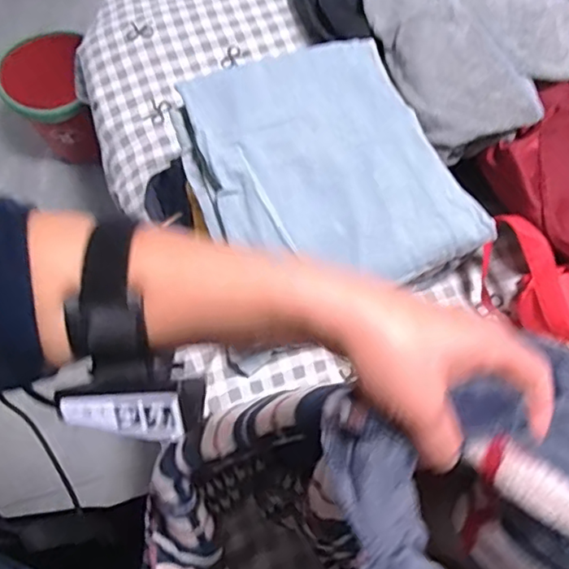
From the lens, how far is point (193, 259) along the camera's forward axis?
0.27 metres

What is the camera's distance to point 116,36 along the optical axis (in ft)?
2.84

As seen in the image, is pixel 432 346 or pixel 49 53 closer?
pixel 432 346

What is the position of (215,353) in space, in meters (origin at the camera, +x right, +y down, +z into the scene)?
(-0.086, 0.085, 0.740)

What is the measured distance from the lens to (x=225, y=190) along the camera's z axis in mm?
621

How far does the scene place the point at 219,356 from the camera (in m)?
0.74

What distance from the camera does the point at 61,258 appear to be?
26.3 cm

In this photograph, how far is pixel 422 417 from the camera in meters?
0.26

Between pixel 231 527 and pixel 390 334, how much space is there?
48.9 cm

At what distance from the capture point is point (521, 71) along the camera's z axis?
0.69m

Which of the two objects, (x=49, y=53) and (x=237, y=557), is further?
(x=49, y=53)

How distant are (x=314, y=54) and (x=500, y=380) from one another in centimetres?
49.3

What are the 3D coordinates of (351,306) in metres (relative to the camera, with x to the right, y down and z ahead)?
(0.031, 0.010, 0.264)

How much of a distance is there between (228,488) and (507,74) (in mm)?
574

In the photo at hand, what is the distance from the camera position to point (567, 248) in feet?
2.26

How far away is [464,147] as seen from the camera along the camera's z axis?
2.347ft

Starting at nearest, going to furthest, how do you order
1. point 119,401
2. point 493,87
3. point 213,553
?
point 119,401
point 213,553
point 493,87

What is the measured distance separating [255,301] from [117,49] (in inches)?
28.66

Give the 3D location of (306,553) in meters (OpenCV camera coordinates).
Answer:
(0.026, 0.299, 0.663)

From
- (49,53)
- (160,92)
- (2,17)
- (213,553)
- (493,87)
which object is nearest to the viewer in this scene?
(213,553)

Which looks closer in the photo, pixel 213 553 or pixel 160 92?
pixel 213 553

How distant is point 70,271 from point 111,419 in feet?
0.26

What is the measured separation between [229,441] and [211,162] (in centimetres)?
30.4
